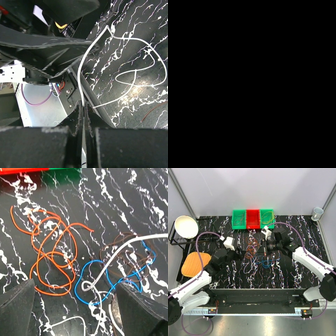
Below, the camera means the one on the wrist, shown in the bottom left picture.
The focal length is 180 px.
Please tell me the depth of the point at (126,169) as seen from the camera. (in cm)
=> 57.8 cm
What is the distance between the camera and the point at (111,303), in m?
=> 0.351 m
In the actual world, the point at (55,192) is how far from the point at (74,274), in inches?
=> 8.3 in
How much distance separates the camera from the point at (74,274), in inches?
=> 14.0 in
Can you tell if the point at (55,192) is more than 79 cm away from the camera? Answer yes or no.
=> no
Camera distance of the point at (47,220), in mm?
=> 399 mm
